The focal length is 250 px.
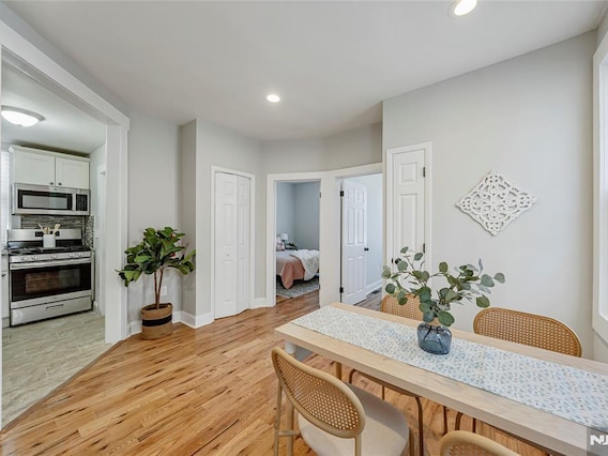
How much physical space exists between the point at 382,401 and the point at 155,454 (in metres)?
1.34

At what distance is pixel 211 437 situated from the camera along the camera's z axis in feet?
5.15

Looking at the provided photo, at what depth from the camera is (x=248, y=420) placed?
5.59 ft

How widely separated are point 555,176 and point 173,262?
372cm

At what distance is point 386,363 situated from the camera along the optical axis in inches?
41.4

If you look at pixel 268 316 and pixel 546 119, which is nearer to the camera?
pixel 546 119

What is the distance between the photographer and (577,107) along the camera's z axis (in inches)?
66.9

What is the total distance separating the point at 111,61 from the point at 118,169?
1.09 metres

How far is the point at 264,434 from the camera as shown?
5.19 ft

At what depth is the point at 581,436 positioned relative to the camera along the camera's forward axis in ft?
2.16

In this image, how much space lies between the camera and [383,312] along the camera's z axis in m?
1.76

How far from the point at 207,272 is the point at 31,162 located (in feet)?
9.56

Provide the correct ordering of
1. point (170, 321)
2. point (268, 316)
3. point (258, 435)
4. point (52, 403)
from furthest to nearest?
point (268, 316)
point (170, 321)
point (52, 403)
point (258, 435)

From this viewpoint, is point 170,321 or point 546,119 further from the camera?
point 170,321

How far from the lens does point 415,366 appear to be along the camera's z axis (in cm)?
102

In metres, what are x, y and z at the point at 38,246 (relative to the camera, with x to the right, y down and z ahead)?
(-3.85, 0.27, 3.77)

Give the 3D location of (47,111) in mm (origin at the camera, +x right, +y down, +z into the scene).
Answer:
(-2901, -1317, 2938)

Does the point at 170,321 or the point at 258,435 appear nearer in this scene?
the point at 258,435

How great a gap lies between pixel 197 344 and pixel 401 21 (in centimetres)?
342

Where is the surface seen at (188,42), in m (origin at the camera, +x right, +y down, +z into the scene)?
(-0.84, -1.37, 1.87)

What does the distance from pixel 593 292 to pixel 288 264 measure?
4139mm

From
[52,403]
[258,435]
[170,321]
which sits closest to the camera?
[258,435]

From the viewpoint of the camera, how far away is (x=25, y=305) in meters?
3.19
